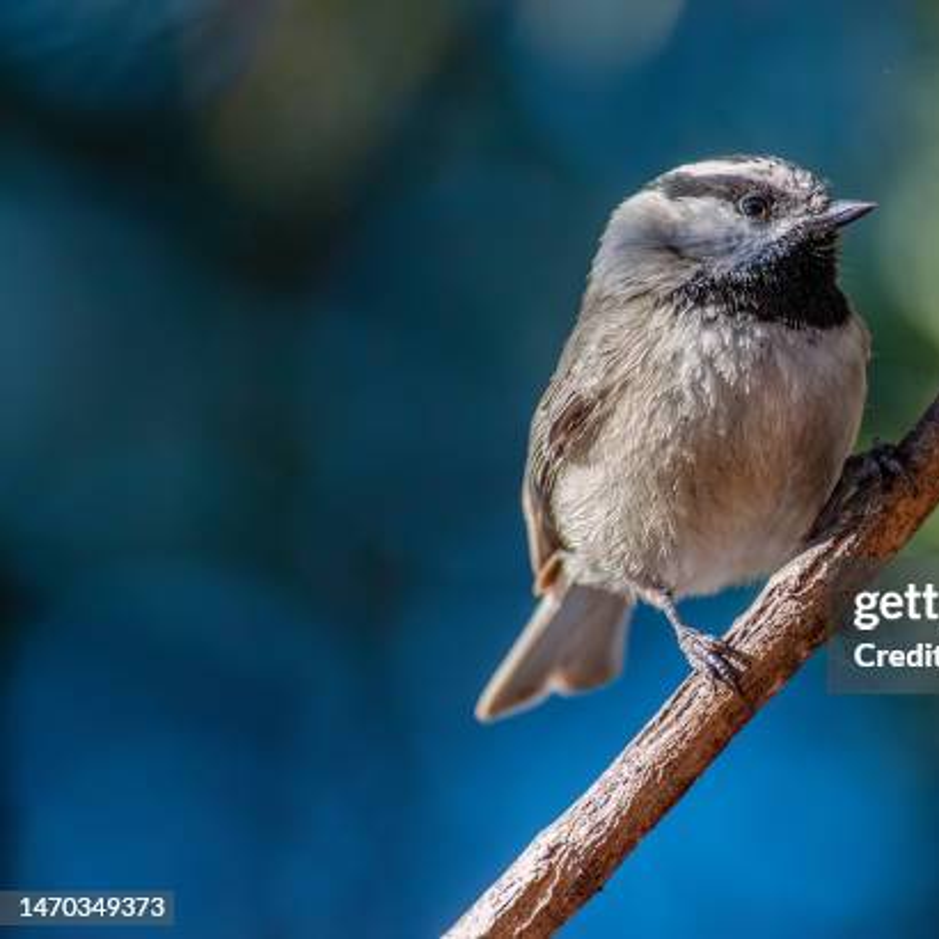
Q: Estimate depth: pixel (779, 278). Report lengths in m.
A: Approx. 0.353 meters.
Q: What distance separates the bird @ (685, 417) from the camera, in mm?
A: Approx. 348 millimeters.
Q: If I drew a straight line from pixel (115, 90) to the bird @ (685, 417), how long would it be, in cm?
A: Approx. 11.0 centimeters.
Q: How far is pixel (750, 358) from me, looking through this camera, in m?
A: Approx. 0.347 meters.
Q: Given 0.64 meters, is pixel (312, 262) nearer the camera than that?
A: Yes.
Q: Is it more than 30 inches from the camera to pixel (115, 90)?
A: No.
